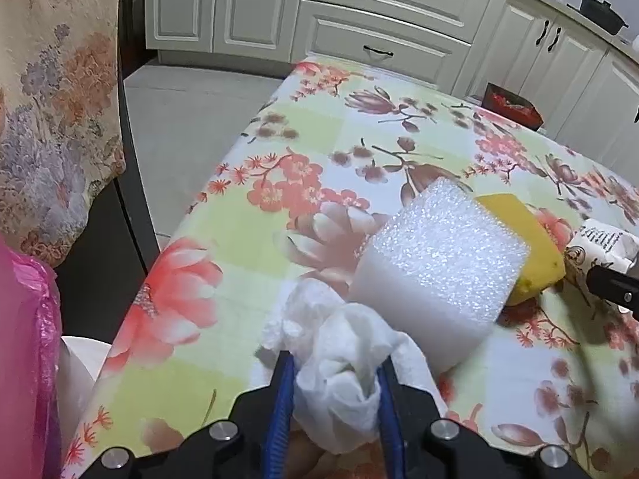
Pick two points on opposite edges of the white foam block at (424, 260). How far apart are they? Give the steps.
Actual size ≈ 6.0 cm
Edges: (385, 225), (494, 321)
Size in pixels = √((494 - 385)² + (321 - 225)²) = 145 px
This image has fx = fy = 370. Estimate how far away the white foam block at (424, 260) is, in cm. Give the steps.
Depth = focal length × actual size / size in pixels = 370 × 6.0 / 145 = 15.3 cm
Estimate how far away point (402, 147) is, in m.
0.276
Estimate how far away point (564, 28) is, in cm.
102.9
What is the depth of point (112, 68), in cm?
36.1
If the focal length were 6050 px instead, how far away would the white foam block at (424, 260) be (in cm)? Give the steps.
Depth = focal length × actual size / size in pixels = 6050 × 6.0 / 145 = 250.3 cm
